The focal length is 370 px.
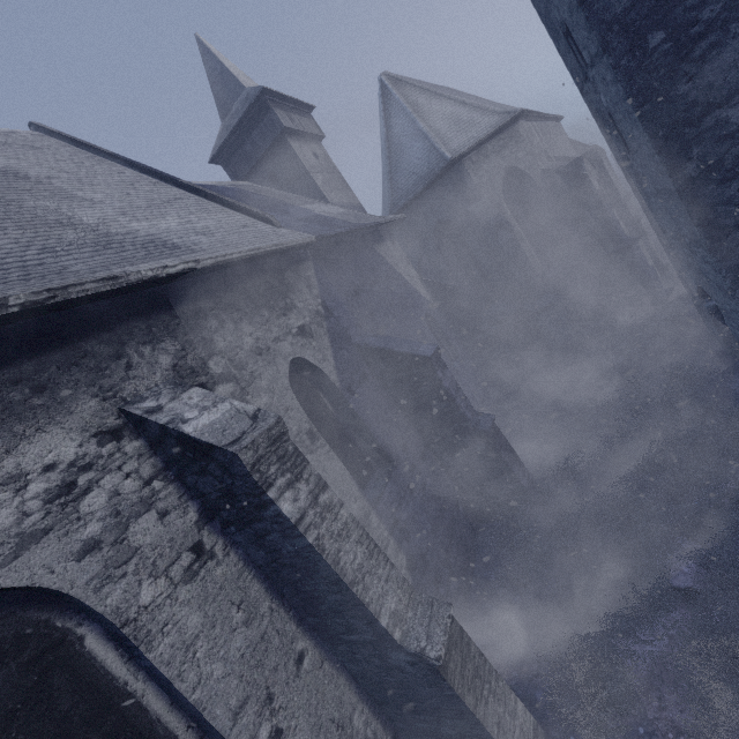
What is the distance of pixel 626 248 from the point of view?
38.1 ft

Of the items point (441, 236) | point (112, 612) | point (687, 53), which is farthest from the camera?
point (441, 236)

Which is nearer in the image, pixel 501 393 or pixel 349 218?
pixel 349 218

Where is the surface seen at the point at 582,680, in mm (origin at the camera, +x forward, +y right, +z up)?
(4477, 2581, -3770)

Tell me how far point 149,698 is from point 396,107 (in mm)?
16332

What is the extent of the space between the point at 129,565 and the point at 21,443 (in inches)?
55.6

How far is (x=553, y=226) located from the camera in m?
12.6

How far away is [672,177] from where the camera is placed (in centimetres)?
557

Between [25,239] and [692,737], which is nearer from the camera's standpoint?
[692,737]

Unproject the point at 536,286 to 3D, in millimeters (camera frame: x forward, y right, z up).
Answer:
(11422, 5158, 2552)

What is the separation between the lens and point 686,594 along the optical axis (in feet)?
15.5

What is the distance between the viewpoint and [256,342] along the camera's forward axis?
5656 millimetres

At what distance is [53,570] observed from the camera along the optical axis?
2986 mm

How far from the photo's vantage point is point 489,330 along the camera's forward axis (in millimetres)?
13195

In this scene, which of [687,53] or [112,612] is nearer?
[112,612]

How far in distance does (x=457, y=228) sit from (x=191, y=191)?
859cm

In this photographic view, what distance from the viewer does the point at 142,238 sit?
5422 millimetres

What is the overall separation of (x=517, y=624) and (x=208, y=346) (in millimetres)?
6293

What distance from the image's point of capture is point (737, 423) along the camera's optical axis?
6250 millimetres

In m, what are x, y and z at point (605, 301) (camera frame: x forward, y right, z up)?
(12.84, 8.20, 2.35)

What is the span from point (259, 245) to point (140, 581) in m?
4.89

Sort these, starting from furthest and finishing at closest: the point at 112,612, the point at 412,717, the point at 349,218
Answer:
1. the point at 349,218
2. the point at 412,717
3. the point at 112,612

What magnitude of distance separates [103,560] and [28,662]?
0.81 metres
